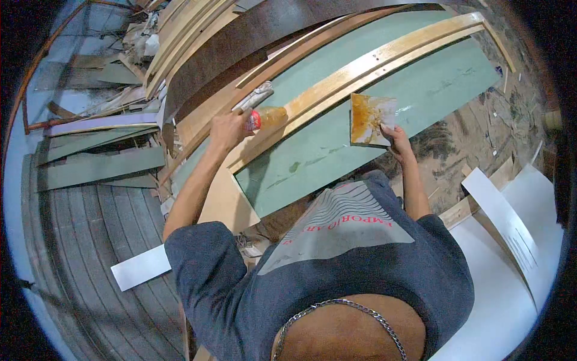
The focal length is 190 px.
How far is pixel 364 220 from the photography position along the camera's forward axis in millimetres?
280

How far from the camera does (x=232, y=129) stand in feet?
1.311

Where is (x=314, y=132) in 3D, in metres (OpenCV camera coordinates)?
(0.092, -0.166, 0.593)

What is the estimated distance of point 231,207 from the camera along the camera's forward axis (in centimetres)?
73.3

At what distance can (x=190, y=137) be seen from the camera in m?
0.890

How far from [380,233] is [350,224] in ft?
0.179

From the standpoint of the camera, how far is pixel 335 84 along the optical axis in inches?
19.25

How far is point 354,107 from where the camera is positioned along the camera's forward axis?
1.522 ft

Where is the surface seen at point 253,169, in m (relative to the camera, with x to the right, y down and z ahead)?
(-0.129, -0.050, 0.714)

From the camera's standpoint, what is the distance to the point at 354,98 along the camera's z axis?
451mm

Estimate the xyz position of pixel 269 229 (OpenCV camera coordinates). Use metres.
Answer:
(-0.154, 0.433, 1.652)

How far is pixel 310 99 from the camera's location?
1.727ft

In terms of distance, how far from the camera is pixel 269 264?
0.862 feet

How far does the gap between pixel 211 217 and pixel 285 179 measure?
42.9cm

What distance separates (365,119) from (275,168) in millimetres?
355
